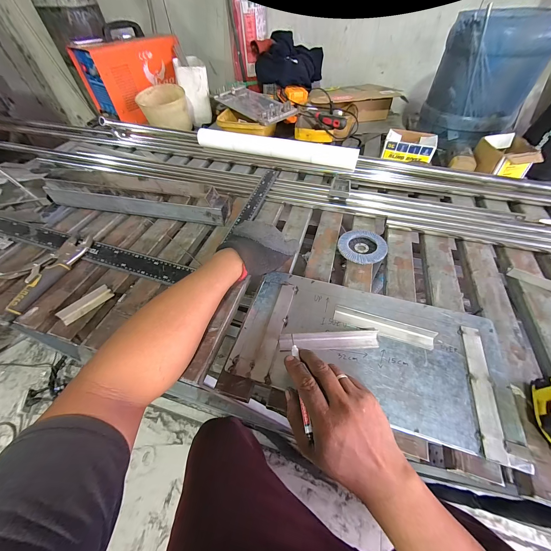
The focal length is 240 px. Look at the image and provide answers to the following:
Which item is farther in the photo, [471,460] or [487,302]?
[487,302]

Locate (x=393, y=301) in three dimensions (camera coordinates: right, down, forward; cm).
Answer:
(20.4, 4.5, 41.0)

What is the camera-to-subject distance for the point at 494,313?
1.299ft

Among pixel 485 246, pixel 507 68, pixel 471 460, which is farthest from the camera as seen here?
pixel 507 68

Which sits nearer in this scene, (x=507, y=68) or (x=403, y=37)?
(x=507, y=68)

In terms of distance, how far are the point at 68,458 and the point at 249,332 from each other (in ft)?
0.763

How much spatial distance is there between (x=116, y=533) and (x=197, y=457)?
2.220ft

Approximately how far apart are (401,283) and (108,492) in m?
0.488

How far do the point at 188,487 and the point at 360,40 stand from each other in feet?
4.946

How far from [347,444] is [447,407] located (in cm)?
16.7

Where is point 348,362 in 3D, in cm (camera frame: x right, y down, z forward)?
(10.6, 12.7, 34.6)

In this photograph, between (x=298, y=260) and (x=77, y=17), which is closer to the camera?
(x=298, y=260)

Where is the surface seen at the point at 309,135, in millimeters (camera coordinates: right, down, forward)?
(97, -400, 679)

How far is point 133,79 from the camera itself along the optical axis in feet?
2.805

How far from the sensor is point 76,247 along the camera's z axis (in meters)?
0.488

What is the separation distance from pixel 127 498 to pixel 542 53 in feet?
5.968

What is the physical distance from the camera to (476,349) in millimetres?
352

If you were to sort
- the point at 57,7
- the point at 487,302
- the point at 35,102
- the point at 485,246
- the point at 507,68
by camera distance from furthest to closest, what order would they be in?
the point at 35,102 > the point at 57,7 > the point at 507,68 > the point at 485,246 > the point at 487,302

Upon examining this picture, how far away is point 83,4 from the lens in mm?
808

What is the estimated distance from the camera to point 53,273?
0.451 m

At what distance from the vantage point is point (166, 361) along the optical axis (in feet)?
1.000

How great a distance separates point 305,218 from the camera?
1.854ft

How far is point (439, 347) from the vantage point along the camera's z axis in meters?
0.358
